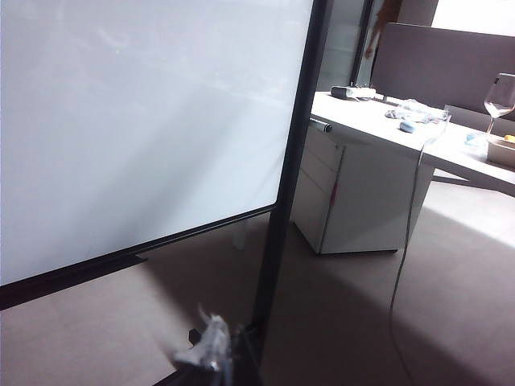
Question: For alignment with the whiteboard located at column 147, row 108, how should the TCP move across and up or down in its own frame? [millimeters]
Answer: You'd move 145 mm left and 53 mm down.

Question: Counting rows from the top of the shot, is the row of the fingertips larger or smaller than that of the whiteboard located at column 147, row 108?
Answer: The row number is larger for the fingertips.

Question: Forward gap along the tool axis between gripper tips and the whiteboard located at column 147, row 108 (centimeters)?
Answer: I'd say 39.9 cm.

